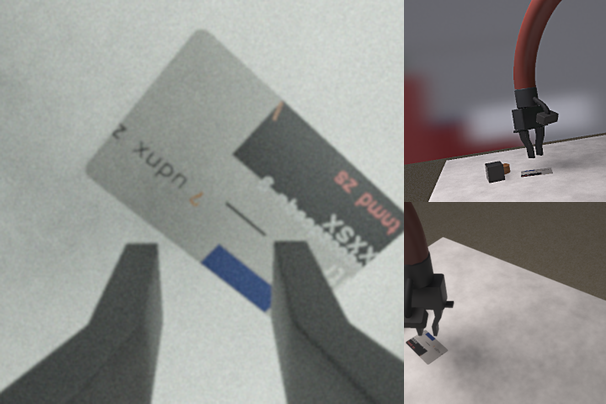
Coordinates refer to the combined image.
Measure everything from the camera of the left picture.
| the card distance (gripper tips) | 0.04 m |
